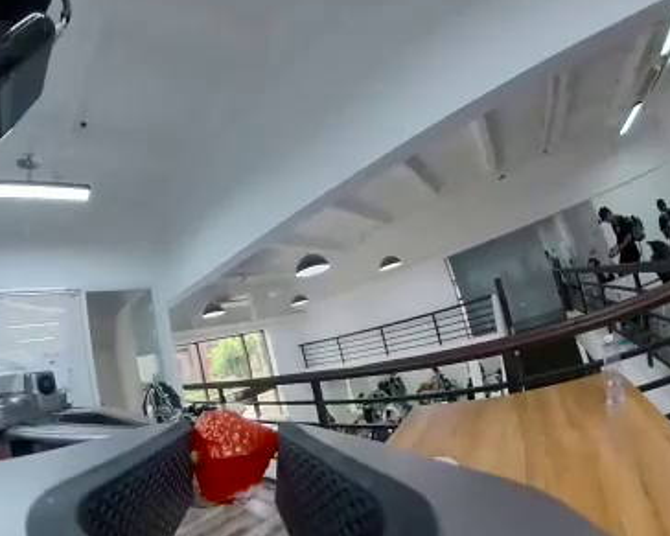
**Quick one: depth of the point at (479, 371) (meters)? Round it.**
5.52

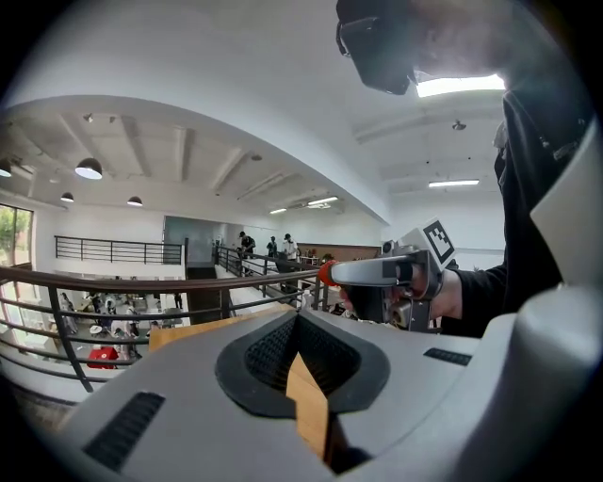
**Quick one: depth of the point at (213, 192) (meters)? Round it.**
4.82

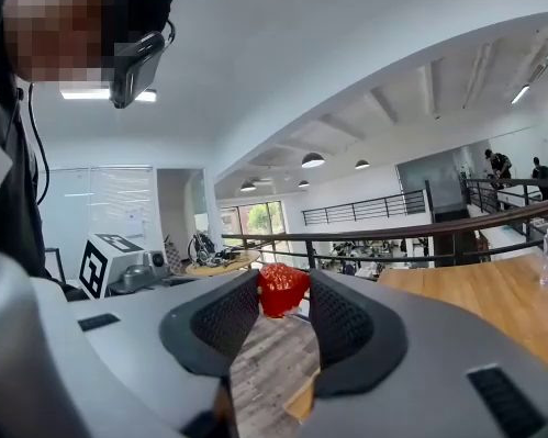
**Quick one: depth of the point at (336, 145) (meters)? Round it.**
5.08

